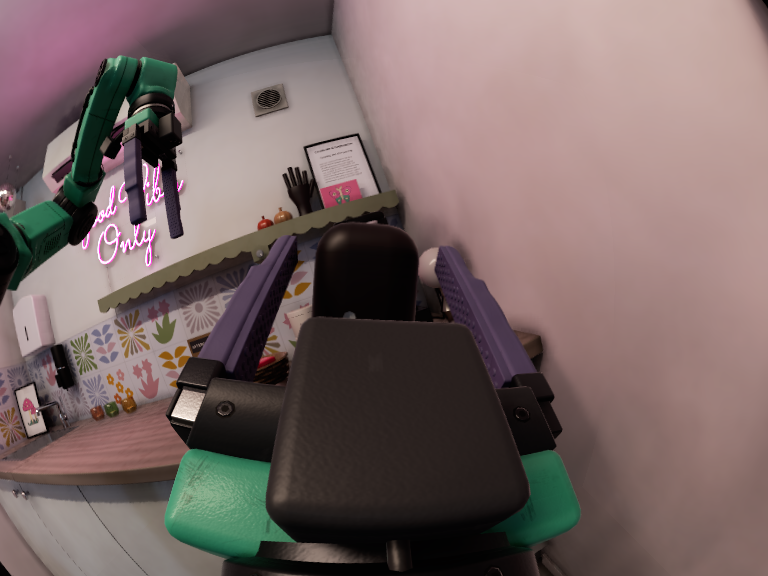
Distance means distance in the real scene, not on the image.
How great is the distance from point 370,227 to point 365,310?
0.146 feet

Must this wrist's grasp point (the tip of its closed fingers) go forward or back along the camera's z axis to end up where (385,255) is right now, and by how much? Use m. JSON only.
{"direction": "back", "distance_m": 0.018}

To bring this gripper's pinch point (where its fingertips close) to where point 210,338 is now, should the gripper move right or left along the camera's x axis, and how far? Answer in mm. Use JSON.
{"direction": "left", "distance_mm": 47}

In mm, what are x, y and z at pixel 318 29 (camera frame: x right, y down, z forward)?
(-301, -1187, 955)

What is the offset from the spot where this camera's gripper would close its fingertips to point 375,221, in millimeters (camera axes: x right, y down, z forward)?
(-11, -141, 532)

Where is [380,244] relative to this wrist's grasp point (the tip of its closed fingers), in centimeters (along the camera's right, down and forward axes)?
(0.8, -0.2, -1.8)

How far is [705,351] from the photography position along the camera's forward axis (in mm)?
171

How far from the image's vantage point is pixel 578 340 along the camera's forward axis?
1.269 ft

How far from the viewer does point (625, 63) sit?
161 mm

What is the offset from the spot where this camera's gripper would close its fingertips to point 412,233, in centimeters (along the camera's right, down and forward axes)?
(10.7, -16.7, 82.5)

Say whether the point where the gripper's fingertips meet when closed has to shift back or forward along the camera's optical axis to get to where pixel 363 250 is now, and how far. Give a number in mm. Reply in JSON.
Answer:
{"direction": "back", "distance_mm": 19}

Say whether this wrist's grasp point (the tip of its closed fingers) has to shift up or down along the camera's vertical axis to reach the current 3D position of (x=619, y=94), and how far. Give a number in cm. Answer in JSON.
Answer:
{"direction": "up", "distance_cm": 18.4}

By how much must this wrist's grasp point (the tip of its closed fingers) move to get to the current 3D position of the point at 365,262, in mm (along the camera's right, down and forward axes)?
(0, 7, -19)

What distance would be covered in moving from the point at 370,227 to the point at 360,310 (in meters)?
0.045

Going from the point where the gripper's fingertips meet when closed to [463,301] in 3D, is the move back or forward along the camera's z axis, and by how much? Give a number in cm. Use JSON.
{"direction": "back", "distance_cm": 4.3}

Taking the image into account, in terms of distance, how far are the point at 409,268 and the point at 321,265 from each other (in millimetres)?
46

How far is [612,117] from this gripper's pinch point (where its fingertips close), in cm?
31.1

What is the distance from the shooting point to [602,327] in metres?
0.331

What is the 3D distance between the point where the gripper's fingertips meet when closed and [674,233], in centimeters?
31.0

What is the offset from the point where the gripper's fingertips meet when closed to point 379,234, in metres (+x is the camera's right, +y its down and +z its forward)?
(0.007, -0.008, -0.015)
